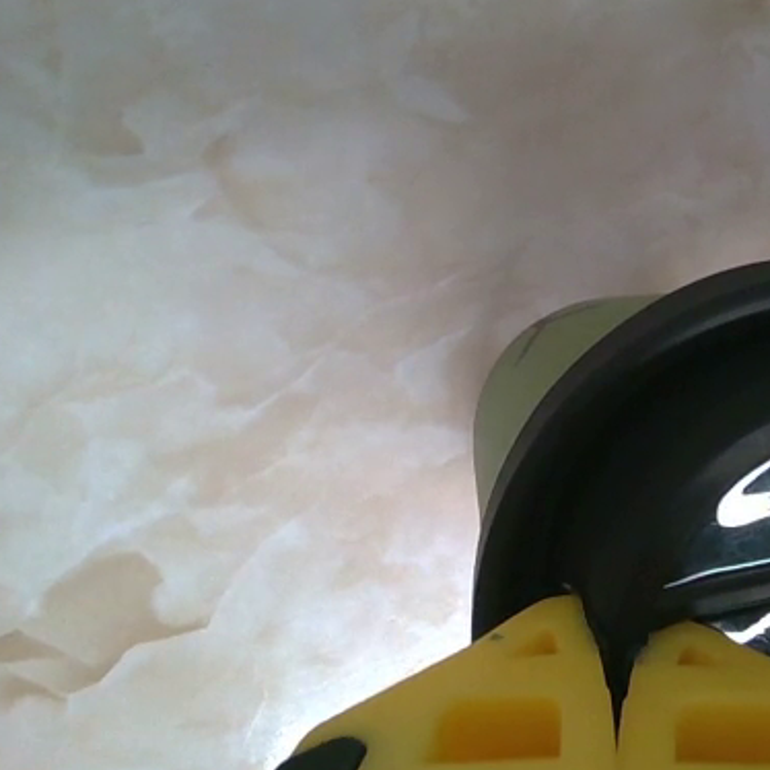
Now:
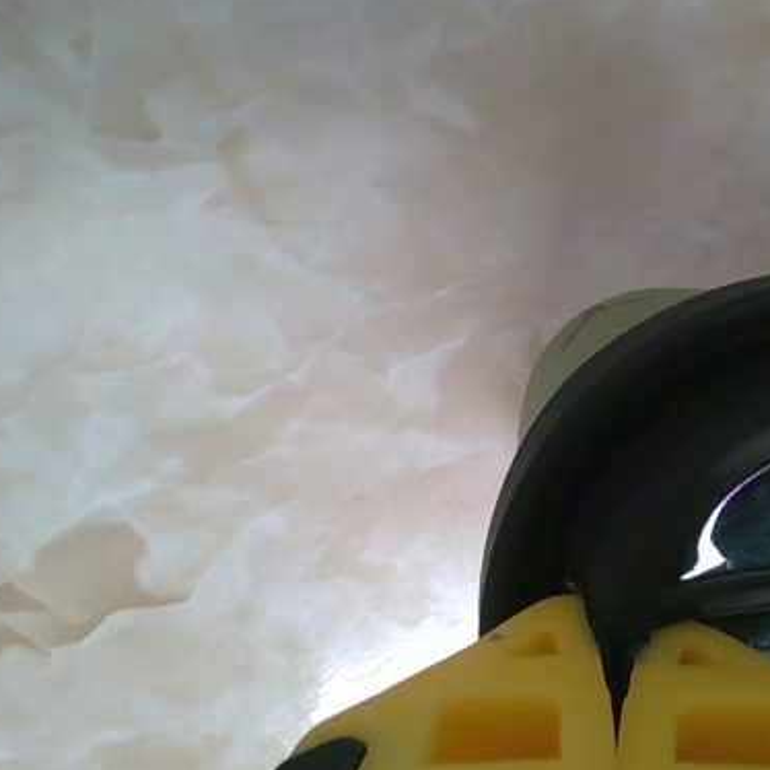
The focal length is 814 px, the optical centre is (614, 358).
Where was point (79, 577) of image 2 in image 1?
[91, 615]
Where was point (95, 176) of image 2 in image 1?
[77, 194]
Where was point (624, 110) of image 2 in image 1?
[603, 90]
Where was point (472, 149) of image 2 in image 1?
[459, 139]
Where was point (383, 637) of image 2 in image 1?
[413, 638]
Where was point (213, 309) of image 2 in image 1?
[211, 322]
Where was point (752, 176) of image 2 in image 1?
[728, 145]
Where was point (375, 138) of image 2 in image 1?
[363, 135]
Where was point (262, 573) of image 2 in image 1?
[284, 587]
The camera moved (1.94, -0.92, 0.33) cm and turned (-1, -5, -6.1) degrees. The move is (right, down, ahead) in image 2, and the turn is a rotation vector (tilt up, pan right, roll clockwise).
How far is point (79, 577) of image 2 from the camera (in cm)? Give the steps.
Match in image 1: (91, 615)
Lens distortion: too large to triangulate
Depth ~ 19.3 cm
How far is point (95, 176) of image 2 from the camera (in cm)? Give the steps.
Match in image 1: (77, 194)
Lens distortion: too large to triangulate
Depth ~ 17.7 cm
